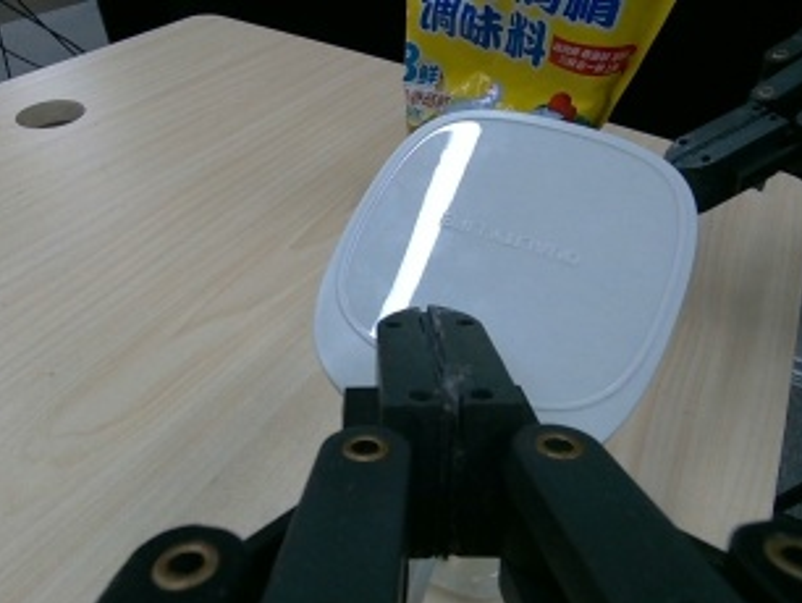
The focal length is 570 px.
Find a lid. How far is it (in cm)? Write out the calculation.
Pixel: (525, 218)
Edge pixels: (344, 234), (679, 299)
Span in pixels = sqrt((679 - 344)^2 + (299 - 234)^2) = 341 px
True span: about 8.6 cm
Distance from the camera = focal length * true span / span in pixels = 570 * 8.6 / 341 = 14.4 cm
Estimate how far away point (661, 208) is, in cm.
13.8
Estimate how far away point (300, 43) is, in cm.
56.9
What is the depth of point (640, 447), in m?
0.244
